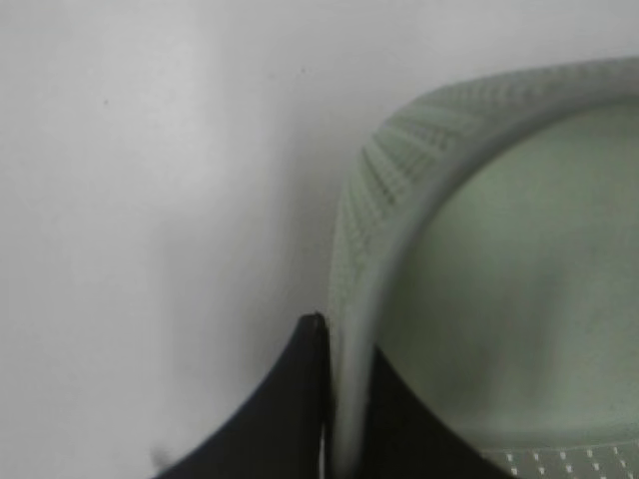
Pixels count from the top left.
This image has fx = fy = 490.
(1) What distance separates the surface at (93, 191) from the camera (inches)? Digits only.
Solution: 7.6
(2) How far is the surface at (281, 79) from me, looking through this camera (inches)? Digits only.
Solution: 7.5
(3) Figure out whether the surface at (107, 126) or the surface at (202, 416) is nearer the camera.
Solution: surface at (107, 126)
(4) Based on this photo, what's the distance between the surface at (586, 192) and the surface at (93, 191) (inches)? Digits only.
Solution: 7.1
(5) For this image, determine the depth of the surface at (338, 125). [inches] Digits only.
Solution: 7.8
